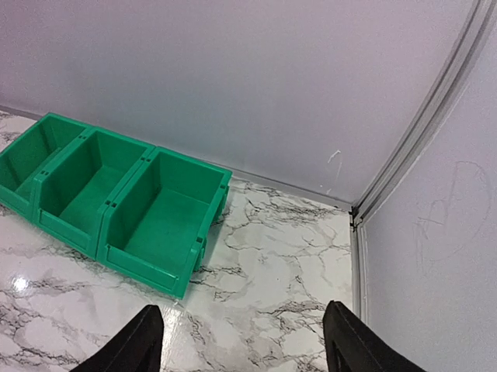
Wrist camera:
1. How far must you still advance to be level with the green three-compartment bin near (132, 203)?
Approximately 0.230 meters
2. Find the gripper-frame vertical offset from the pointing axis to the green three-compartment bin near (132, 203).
Down 0.083 meters
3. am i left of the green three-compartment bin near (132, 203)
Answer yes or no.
No
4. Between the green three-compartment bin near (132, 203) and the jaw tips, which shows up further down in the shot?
The jaw tips
